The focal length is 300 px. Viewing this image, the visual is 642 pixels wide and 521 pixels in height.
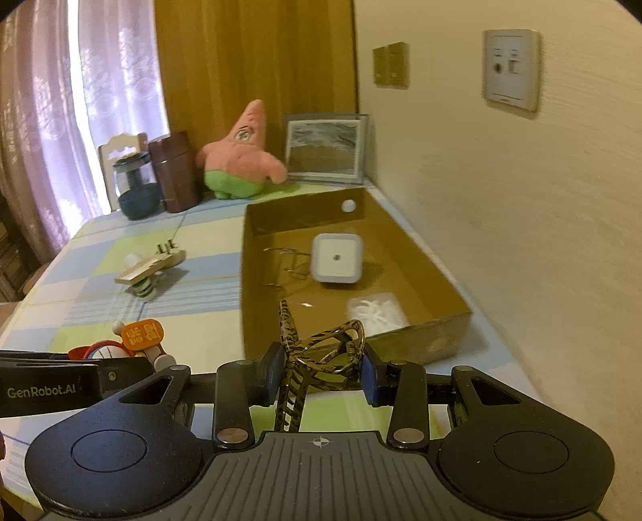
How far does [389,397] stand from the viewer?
3.63 inches

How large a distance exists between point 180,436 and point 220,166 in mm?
679

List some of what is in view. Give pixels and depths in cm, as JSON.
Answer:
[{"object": "wood panel", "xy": [256, 60], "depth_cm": 59.6}, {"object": "cream wall", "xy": [521, 208], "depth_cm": 25.2}]

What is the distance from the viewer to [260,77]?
0.626 m

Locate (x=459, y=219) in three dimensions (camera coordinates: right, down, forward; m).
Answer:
(0.195, -0.080, 0.380)

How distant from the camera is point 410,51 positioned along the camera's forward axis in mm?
380

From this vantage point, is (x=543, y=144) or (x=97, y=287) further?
(x=97, y=287)

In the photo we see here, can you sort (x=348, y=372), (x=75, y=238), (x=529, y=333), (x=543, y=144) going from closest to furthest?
1. (x=348, y=372)
2. (x=543, y=144)
3. (x=529, y=333)
4. (x=75, y=238)

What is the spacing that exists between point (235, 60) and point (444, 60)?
536 mm

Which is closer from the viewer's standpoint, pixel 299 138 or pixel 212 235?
pixel 212 235

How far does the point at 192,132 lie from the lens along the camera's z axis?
675mm

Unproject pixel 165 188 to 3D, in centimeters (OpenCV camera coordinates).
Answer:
(-38.2, -22.3, 65.7)

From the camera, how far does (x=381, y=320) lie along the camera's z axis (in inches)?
12.46

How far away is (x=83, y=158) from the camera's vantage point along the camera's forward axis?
1267 mm

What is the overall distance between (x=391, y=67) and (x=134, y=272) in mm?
603

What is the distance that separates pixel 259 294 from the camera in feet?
1.306

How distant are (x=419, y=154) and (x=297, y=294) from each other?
30.9 centimetres

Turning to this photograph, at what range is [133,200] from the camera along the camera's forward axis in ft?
2.138
